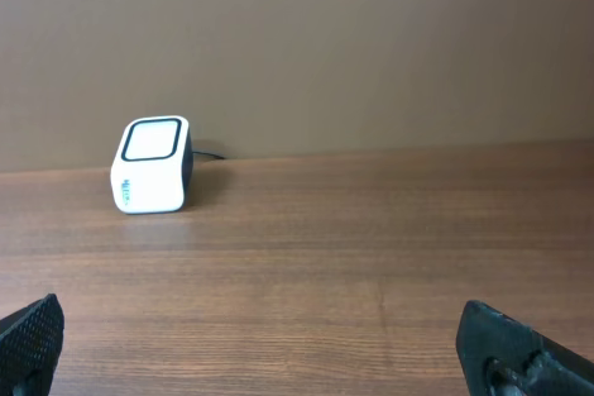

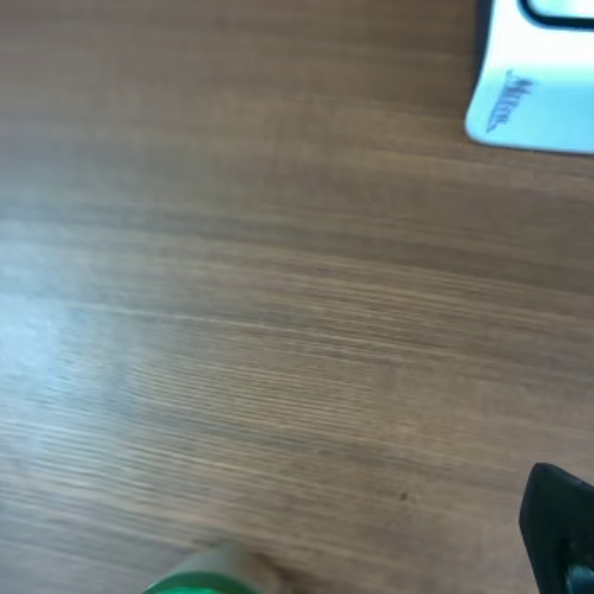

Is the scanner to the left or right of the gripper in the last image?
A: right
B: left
A
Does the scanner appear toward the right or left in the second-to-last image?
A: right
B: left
B
